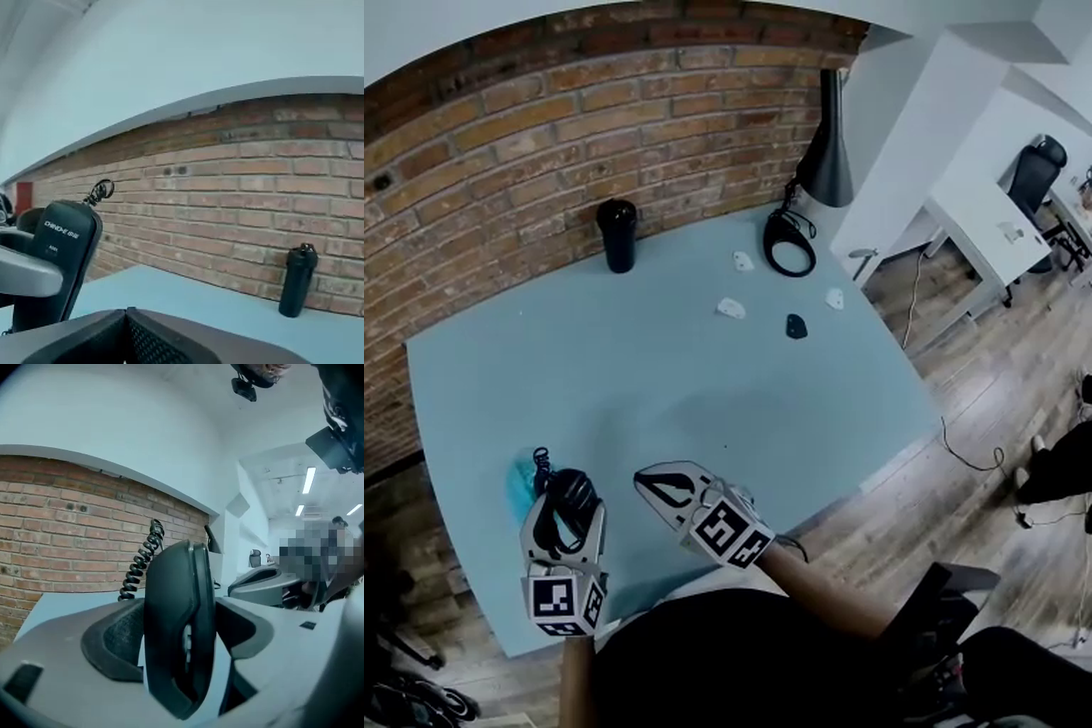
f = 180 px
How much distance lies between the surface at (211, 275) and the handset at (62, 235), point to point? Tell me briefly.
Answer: Around 641 mm.
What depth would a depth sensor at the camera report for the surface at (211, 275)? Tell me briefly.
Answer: About 632 mm from the camera.
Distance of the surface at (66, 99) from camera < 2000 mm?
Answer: yes
